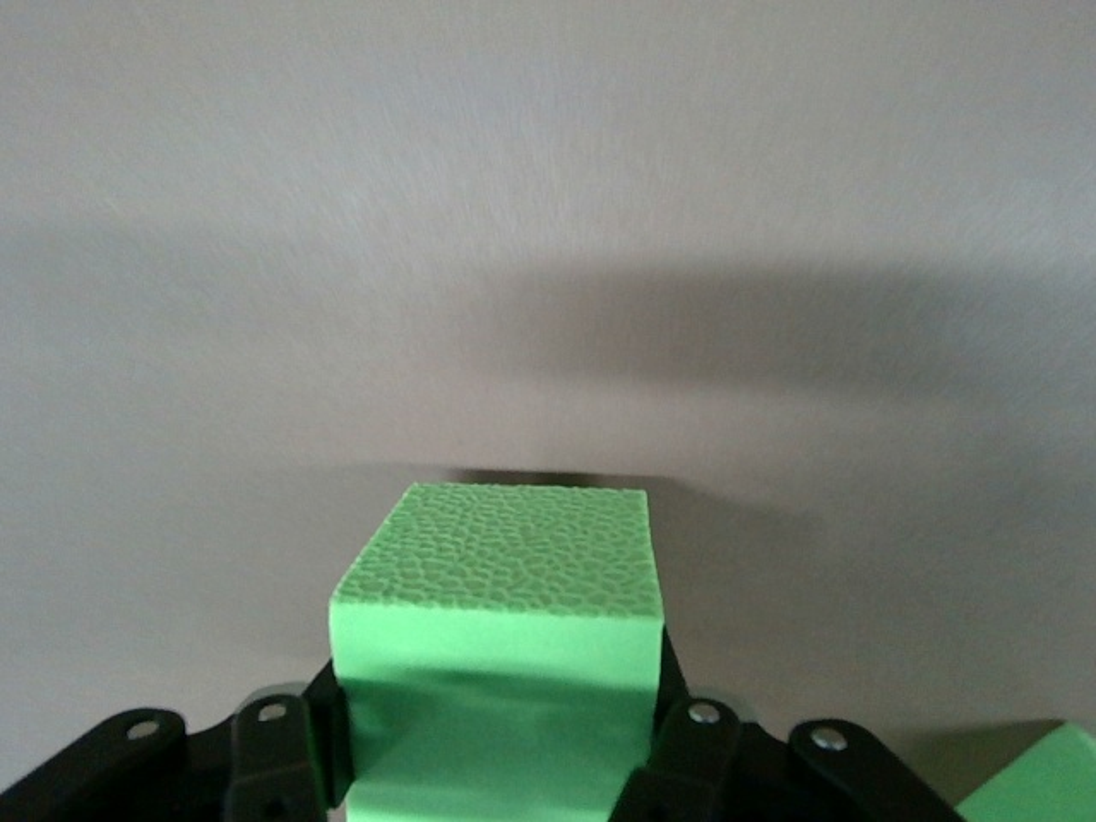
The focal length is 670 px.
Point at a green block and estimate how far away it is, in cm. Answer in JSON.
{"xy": [497, 615], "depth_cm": 11.1}
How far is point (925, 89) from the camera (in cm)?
15.5
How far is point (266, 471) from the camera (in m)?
0.196
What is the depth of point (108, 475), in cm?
20.1
